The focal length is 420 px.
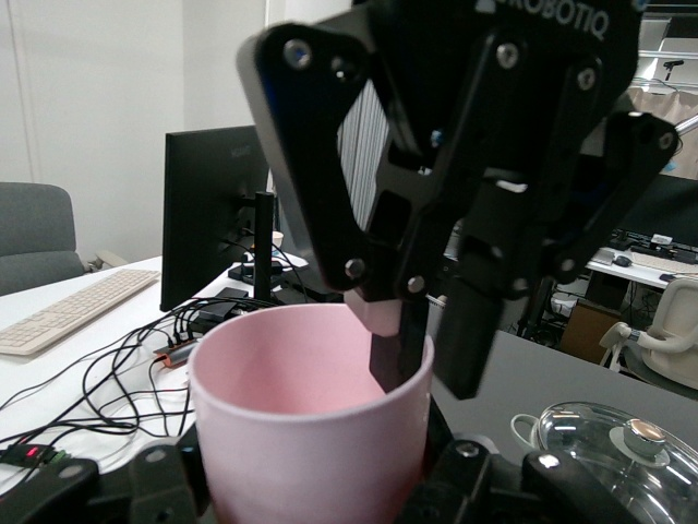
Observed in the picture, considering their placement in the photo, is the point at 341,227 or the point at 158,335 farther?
the point at 158,335

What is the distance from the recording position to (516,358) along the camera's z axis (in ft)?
3.480

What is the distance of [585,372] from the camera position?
103.4 centimetres

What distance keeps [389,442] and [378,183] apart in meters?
0.074

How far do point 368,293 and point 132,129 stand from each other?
256.6cm

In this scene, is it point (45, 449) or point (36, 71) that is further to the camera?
point (36, 71)

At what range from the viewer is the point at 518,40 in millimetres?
100

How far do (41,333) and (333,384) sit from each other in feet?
3.185

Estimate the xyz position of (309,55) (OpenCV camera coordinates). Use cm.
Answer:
(-0.9, -4.5, 9.0)

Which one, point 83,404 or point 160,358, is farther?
point 160,358

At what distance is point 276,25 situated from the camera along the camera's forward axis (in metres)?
0.086

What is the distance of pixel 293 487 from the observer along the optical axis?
0.310 feet

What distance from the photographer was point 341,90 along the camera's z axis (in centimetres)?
9.5

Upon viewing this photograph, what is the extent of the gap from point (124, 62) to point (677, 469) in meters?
2.599

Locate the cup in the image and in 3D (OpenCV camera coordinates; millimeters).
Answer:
[316,460], at (-8, 42, 92)

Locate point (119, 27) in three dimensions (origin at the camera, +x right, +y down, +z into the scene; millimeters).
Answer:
(-1156, -1182, 2074)

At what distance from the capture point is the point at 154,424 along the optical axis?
0.707 metres

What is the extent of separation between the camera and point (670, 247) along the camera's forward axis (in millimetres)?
2226
